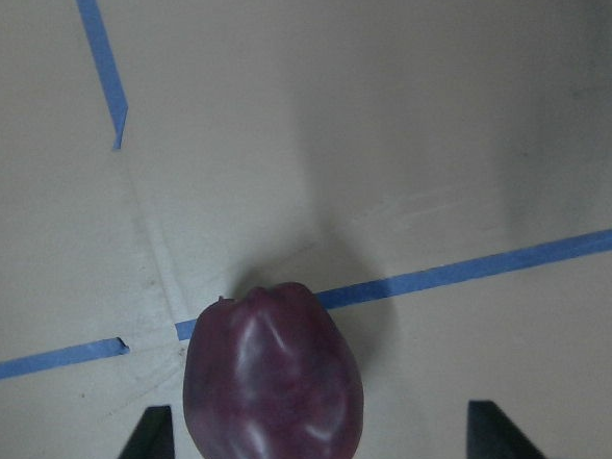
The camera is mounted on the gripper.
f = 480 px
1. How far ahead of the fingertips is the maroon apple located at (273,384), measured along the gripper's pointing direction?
38 millimeters.
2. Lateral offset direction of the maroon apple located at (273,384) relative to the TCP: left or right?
Left.
